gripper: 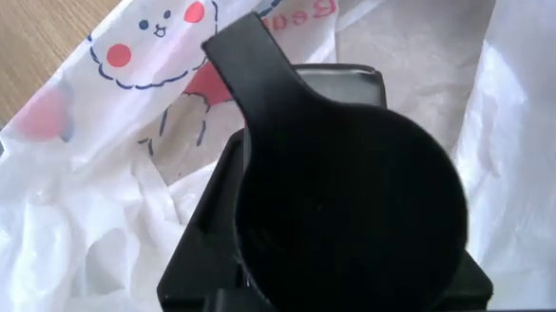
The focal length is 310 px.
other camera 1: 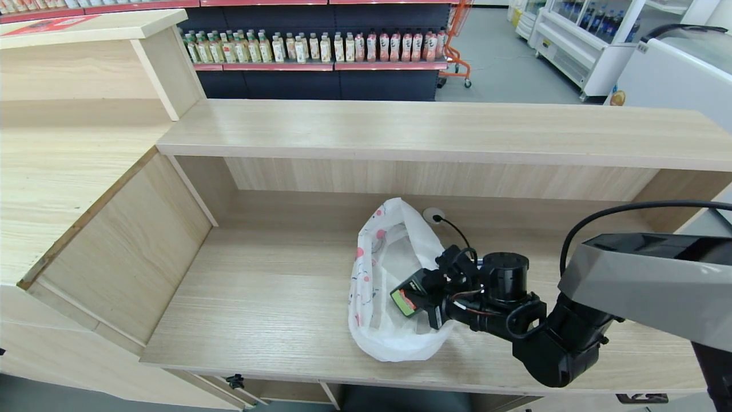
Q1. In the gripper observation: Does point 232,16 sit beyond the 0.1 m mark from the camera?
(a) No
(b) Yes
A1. b

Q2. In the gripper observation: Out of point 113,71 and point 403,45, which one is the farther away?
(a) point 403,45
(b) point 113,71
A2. a

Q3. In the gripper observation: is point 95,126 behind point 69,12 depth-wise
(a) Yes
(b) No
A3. b

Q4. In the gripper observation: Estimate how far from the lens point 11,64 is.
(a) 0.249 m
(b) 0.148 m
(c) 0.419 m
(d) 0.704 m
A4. a

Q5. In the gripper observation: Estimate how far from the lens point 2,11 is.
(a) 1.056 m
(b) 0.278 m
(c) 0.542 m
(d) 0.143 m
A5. b

